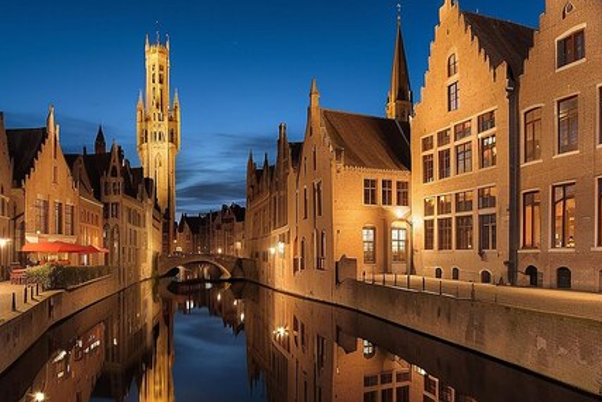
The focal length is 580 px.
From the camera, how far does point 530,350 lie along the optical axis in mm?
16389

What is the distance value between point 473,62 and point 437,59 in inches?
146

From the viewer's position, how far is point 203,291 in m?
61.3

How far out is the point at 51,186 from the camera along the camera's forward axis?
135 feet

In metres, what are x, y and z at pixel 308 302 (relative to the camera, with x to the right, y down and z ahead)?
(0.46, 7.09, 40.04)

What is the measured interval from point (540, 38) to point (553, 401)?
18.0 meters

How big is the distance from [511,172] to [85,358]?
67.4 feet

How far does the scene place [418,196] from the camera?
3629cm

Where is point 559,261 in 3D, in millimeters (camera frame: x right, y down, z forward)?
(10666, 2544, 24779)

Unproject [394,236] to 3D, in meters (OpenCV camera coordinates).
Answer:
(6.01, 2.32, 38.08)

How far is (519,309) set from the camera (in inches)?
663

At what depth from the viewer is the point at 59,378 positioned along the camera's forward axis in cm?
1720

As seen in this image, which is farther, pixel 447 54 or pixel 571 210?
pixel 447 54

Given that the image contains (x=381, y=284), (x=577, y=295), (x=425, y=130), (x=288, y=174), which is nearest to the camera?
(x=577, y=295)

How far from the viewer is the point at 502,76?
2866 centimetres

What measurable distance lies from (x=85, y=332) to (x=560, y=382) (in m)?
19.8

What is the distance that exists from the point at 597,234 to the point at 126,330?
841 inches

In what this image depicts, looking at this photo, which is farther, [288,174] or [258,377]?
[288,174]

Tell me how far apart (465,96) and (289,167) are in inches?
863

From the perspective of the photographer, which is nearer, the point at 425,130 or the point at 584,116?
the point at 584,116

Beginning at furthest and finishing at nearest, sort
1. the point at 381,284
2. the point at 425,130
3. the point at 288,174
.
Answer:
the point at 288,174
the point at 425,130
the point at 381,284

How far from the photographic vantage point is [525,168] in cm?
2730

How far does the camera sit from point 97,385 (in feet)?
57.1
